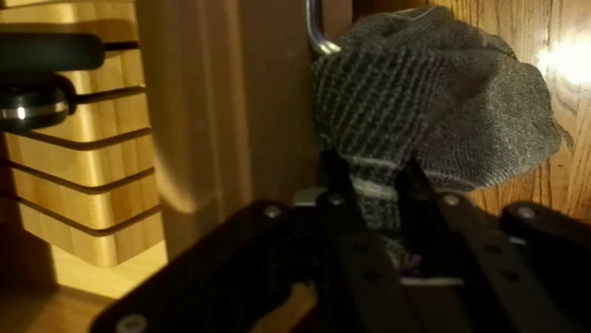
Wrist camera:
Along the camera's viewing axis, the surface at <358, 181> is 166mm out.
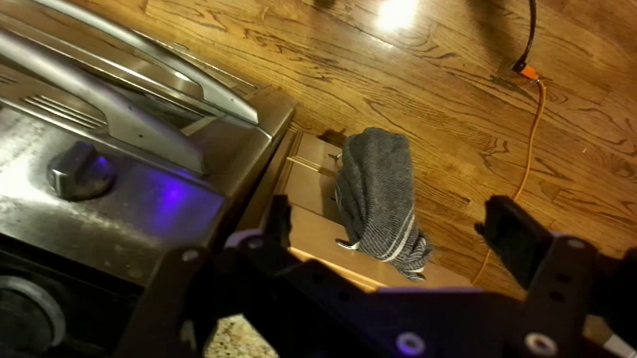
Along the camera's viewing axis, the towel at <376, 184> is 571mm out.
